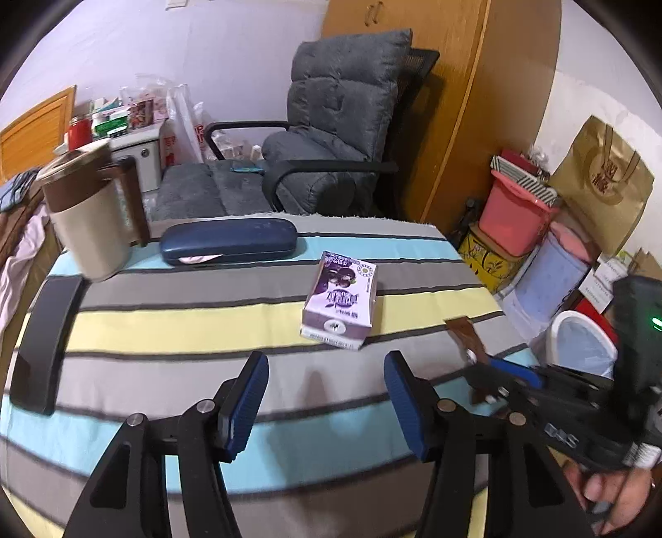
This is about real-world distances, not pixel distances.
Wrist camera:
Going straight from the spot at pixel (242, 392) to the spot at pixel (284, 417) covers 8.1 cm.
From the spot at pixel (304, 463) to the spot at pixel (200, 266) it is 19.9 cm.
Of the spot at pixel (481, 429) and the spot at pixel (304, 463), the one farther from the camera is the spot at pixel (304, 463).
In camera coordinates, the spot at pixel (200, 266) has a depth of 23.0 cm.
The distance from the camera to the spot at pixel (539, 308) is 61.6 cm.
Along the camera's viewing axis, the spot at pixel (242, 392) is 8.3 cm out.
